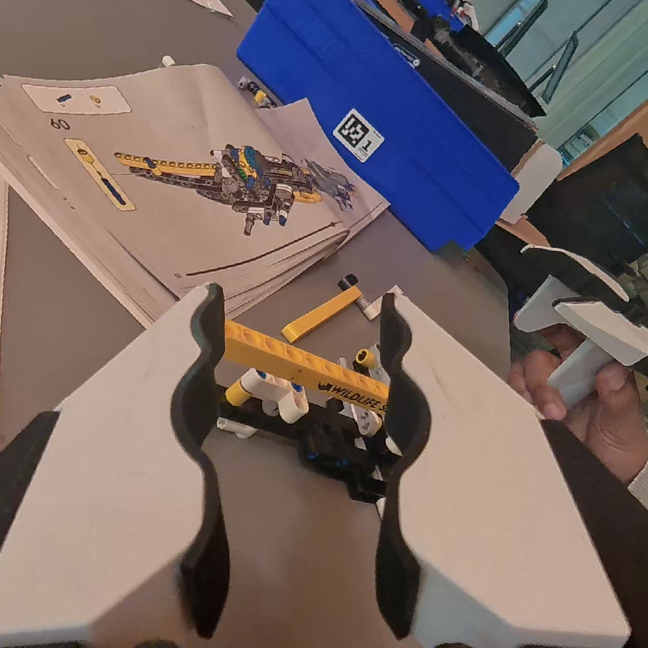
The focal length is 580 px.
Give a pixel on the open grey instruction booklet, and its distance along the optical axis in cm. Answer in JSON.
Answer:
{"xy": [177, 171], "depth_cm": 30.2}

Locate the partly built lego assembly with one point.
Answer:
(307, 396)

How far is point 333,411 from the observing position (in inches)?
9.63

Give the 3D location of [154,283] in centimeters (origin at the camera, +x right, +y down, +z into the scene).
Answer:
(-7.1, -1.6, 23.9)

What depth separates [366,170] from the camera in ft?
1.83

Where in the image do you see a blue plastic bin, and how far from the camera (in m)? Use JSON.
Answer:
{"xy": [370, 111], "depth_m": 0.529}

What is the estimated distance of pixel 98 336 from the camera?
201 mm

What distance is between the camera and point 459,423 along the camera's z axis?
9.2 centimetres

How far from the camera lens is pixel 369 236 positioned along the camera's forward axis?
0.48 metres

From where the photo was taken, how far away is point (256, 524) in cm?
19.6

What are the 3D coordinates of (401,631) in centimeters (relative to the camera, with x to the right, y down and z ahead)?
(2.7, 10.7, 19.5)

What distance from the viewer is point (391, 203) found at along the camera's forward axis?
1.859 feet

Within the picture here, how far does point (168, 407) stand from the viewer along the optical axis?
0.306ft
